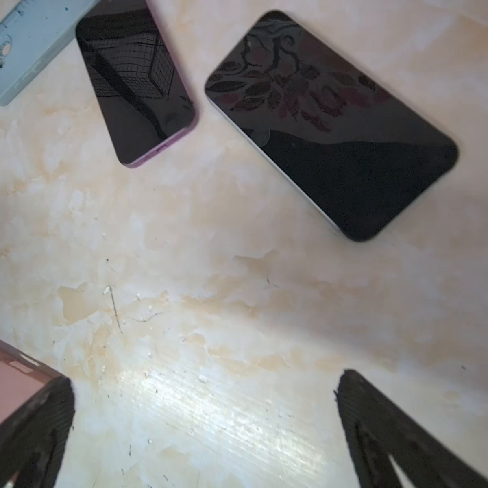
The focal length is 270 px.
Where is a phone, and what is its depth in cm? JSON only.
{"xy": [360, 153], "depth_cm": 15.6}
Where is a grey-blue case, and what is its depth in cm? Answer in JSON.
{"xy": [34, 31], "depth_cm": 27.6}
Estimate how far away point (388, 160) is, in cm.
15.1
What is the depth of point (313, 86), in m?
0.169
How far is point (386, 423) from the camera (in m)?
0.071
